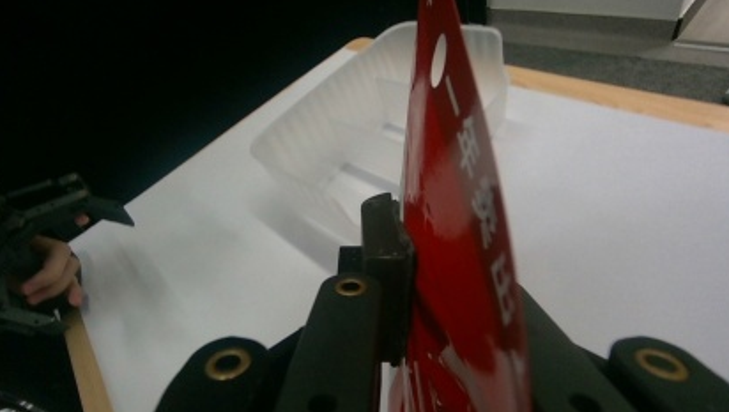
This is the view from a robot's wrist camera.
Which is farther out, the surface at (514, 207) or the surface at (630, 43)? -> The surface at (630, 43), I'd say.
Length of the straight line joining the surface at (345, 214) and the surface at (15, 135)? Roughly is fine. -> Approximately 0.72 metres.
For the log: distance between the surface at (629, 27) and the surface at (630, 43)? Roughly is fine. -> I'd say 0.09 metres.
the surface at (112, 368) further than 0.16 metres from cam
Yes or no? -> yes
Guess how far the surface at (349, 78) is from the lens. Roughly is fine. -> It's 0.40 metres away.
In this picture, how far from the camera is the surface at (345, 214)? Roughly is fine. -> 0.29 metres.
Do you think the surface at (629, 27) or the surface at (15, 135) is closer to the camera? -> The surface at (15, 135) sits closer.
